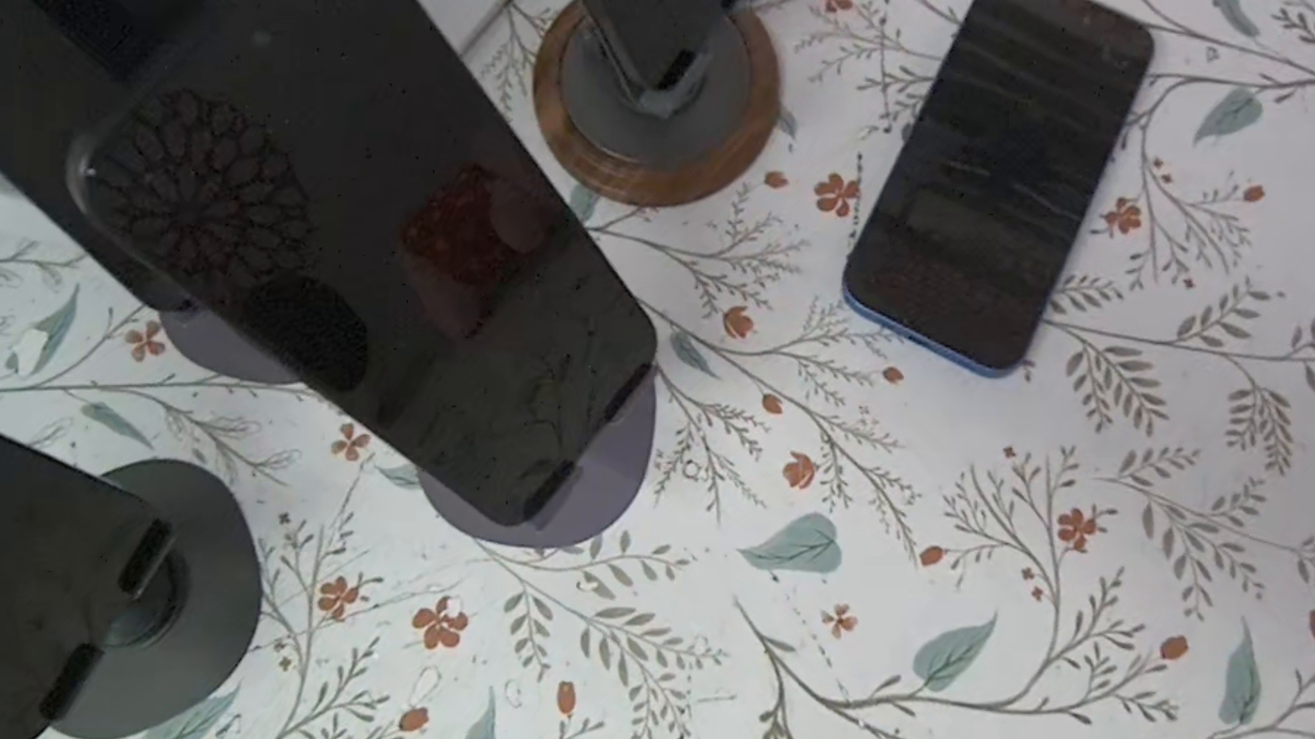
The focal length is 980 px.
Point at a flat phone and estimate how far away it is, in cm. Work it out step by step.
Position in the image: (1002, 170)
Endpoints: (909, 127), (1088, 211)
Size in pixels = sqrt((1088 - 909)^2 + (211 - 127)^2) = 198 px
Physical size ≈ 7.1 cm
Depth = focal length * physical size / size in pixels = 980 * 7.1 / 198 = 35.1 cm
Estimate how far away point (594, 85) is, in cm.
36.8
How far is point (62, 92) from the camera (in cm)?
25.1
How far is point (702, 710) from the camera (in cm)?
32.0
